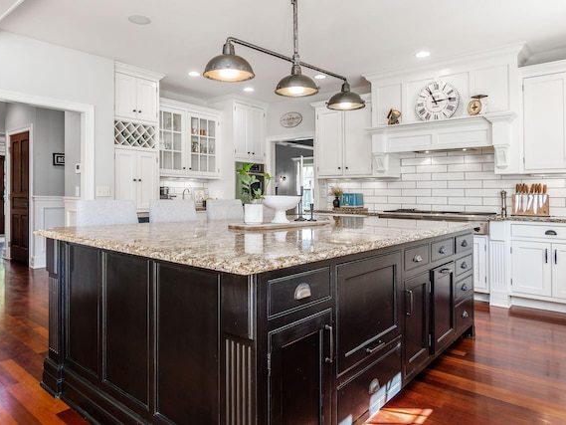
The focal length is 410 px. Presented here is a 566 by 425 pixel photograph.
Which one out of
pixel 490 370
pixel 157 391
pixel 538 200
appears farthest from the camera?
pixel 538 200

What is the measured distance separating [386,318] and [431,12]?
8.69ft

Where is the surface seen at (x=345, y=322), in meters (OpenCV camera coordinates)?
(0.26, 0.45, 1.70)

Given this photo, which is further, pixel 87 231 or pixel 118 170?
pixel 118 170

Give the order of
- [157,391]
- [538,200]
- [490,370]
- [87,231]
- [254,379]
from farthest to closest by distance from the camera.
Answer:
1. [538,200]
2. [490,370]
3. [87,231]
4. [157,391]
5. [254,379]

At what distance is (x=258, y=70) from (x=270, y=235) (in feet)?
11.2

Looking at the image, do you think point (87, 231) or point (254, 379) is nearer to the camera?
point (254, 379)

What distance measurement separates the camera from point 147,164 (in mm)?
5037

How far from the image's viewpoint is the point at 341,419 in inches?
66.2

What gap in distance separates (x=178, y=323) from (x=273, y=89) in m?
4.80

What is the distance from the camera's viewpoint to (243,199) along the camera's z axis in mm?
6317

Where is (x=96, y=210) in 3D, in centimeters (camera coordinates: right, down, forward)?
(-120, -1, 265)

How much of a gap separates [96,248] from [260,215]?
94cm

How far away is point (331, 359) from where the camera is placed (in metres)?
1.57

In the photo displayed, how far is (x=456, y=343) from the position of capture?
2981 mm

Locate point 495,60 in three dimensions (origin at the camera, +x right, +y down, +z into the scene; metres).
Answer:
(2.14, -1.53, 4.23)

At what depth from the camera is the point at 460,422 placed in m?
1.95

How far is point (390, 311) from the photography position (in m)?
2.04

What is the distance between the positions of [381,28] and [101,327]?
333 centimetres

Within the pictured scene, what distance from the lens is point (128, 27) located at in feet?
12.1

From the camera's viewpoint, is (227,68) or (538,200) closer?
(227,68)

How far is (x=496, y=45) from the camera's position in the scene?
13.5ft

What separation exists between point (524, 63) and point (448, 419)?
13.1 ft
